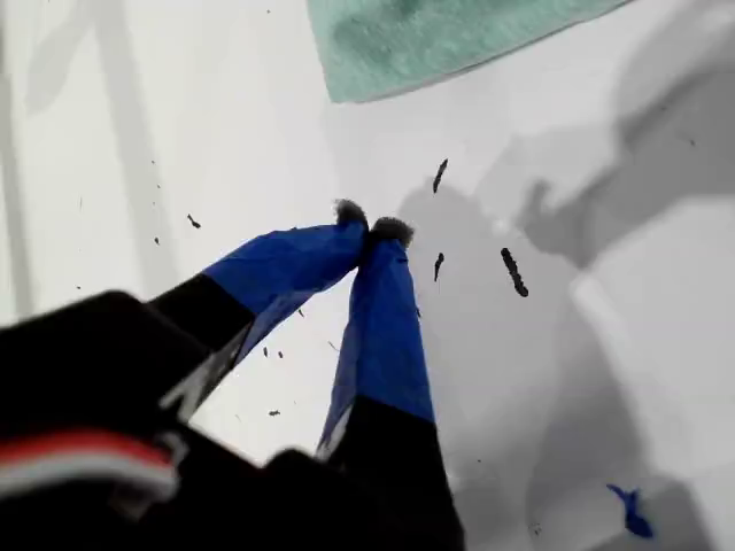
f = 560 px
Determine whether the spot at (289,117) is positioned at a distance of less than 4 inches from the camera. no
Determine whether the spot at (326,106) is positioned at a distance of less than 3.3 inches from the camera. no
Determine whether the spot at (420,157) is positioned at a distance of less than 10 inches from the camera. yes
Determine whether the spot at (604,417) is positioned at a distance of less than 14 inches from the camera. yes
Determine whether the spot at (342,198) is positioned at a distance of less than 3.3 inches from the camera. no
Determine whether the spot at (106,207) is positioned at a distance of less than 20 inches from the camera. yes
